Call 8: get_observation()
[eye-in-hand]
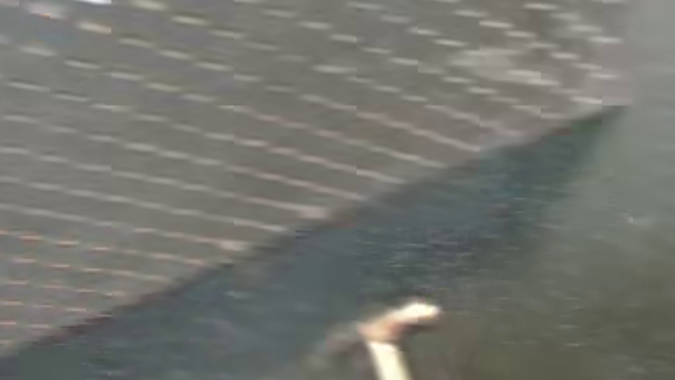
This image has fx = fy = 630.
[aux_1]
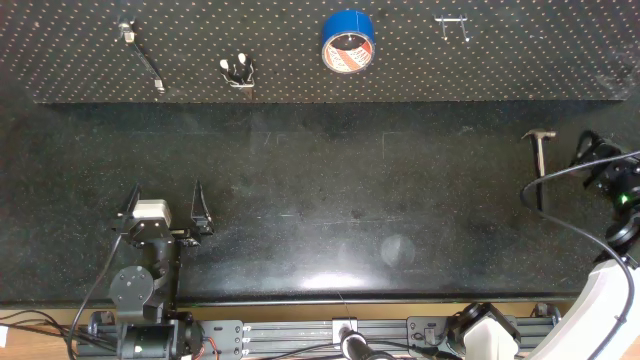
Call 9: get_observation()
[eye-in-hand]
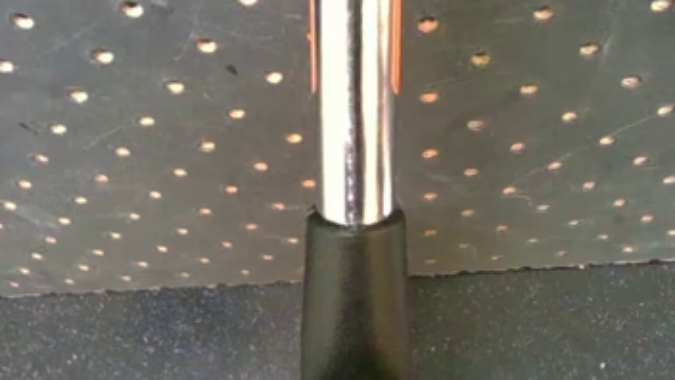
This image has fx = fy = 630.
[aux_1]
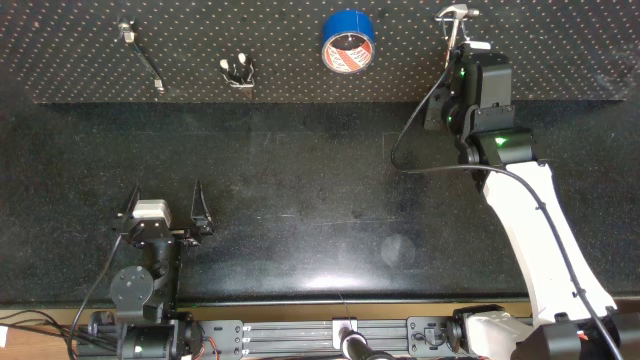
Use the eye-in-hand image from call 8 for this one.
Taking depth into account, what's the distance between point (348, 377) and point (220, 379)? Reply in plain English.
The straight-line distance between point (348, 377) and point (220, 379) is 74 millimetres.

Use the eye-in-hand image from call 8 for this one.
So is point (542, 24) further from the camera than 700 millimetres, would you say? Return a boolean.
False

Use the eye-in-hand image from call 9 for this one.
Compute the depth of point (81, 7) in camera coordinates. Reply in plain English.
Measured from the camera, point (81, 7) is 140 millimetres away.

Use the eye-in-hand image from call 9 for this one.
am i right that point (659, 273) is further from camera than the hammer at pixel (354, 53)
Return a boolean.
True

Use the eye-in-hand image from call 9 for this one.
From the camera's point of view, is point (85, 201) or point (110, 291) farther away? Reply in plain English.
In terms of distance to the camera, between point (110, 291) and point (85, 201) the larger belongs to point (110, 291).

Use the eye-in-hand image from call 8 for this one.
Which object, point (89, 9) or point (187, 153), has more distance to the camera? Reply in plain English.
Given point (89, 9) and point (187, 153), the farther one from the lens is point (187, 153).

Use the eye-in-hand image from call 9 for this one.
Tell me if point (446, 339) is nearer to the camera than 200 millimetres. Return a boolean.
False

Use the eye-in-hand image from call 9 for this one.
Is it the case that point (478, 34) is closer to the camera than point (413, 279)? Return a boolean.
True

